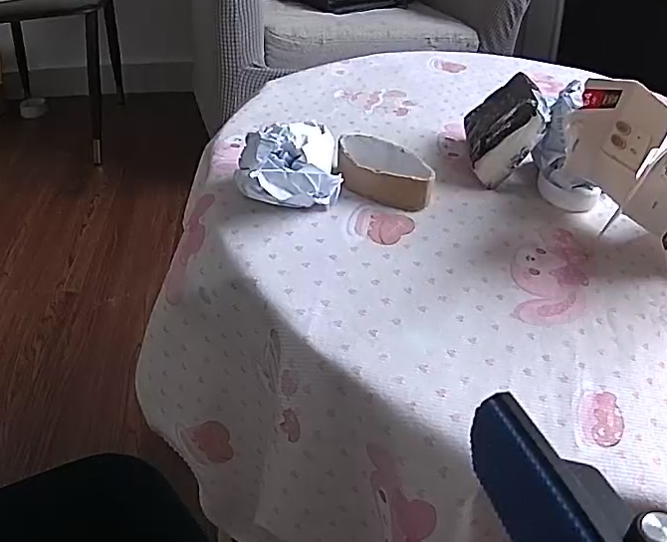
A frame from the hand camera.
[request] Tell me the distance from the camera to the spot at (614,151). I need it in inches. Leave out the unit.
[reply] 11.5
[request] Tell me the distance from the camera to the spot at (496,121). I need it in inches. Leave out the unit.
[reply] 13.8
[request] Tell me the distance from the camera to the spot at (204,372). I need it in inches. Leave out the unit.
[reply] 12.8
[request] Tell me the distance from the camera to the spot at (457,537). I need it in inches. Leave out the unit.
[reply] 8.1
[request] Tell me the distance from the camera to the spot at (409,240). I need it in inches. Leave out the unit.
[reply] 11.9
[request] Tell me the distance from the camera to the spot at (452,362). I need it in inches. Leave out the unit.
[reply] 9.3
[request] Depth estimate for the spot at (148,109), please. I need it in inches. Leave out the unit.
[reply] 66.6
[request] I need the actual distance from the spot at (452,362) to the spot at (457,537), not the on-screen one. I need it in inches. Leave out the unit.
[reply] 2.7
